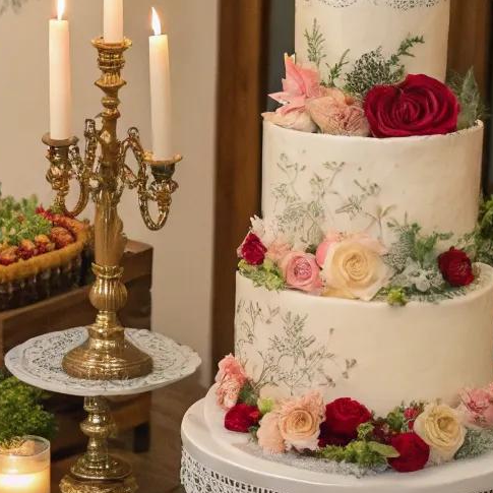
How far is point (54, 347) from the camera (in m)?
2.303
